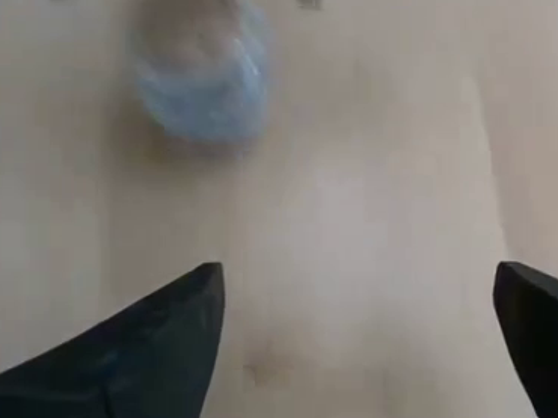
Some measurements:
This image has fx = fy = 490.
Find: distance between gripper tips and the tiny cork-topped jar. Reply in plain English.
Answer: That's about 74 mm.
